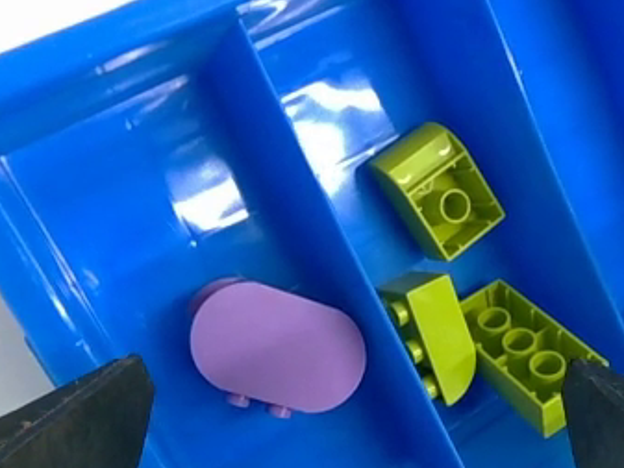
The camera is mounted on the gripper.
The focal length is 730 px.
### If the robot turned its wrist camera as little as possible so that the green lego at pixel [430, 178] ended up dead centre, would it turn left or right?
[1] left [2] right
[2] right

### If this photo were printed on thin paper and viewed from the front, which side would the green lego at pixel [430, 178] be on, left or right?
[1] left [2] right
[2] right

